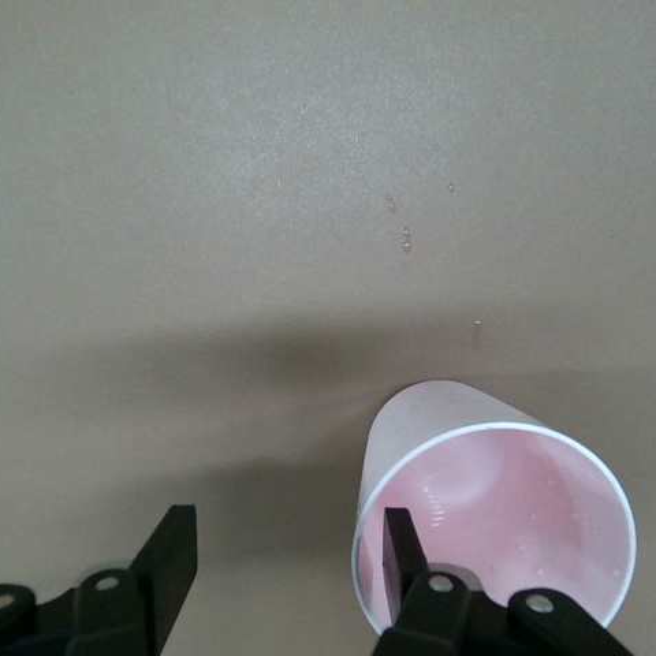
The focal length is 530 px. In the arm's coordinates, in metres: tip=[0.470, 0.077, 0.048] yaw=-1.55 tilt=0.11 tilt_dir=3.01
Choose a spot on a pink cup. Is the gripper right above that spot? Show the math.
Pink cup: at (511, 502)
Going straight down, the gripper lands at: (300, 455)
Gap right in the image: about 0.082 m
Gap up in the image: about -0.013 m
Image right, in the arm's axes = (cos(yaw), sin(yaw)) = (cos(-1.55), sin(-1.55)) = (0.021, -1.000)
Image up, in the arm's axes = (-sin(yaw), cos(yaw)) = (1.000, 0.021)
Move = gap right * image right + gap up * image up = 0.082 * (0.021, -1.000) + (-0.013) * (1.000, 0.021) = (-0.011, -0.082) m
Goal = tip + move = (0.470, 0.077) + (-0.011, -0.082) = (0.459, -0.005) m
Distance to move = sqrt((-0.011)^2 + (-0.082)^2) = 0.083 m
Lined up (within 0.02 m)? 0.083 >= 0.02, so no
